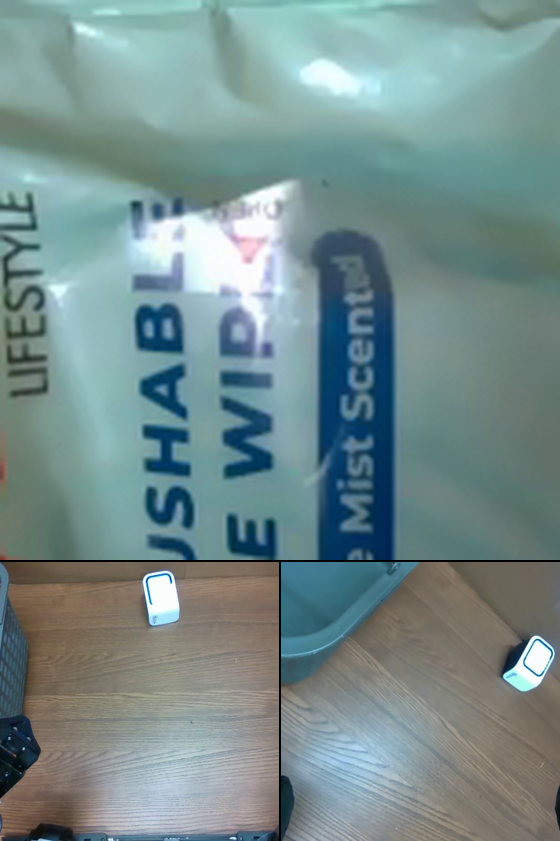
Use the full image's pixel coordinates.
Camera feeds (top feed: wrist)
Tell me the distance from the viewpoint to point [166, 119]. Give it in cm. Somewhere near 8.2 cm.
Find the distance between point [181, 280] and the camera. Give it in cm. It's roughly 6.6 cm from the lens.
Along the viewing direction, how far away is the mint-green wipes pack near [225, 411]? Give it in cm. About 6.5 cm.
